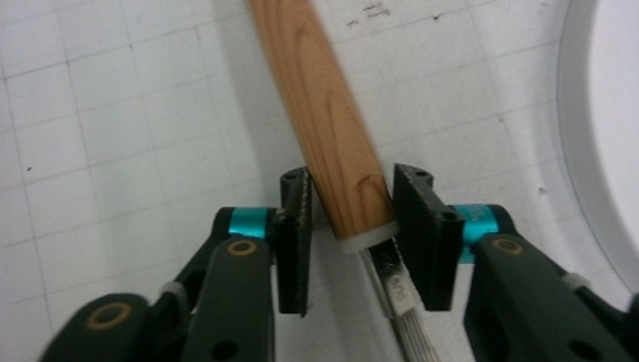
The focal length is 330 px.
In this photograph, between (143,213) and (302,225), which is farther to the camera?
(143,213)

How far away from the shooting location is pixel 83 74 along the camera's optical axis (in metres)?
0.113

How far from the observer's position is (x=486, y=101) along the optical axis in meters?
0.109

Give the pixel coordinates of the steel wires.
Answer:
(404, 317)

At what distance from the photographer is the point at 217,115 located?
111 millimetres

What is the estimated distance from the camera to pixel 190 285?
6.3 centimetres

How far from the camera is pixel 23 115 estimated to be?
0.370ft

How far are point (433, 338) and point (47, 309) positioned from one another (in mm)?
125

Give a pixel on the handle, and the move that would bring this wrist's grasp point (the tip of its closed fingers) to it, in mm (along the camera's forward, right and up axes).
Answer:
(332, 128), offset (-24, -5, 20)

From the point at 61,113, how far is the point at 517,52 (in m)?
0.158

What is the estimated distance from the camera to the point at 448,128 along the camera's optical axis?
0.358 ft

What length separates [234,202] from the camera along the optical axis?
109 mm

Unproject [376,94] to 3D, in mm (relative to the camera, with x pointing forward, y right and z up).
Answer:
(111, 19, 29)

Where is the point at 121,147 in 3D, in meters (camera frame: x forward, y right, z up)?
(0.111, -0.067, 0.011)

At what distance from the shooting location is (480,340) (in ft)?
0.214

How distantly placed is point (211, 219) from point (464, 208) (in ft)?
0.253

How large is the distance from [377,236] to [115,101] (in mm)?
100

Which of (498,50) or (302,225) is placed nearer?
(302,225)
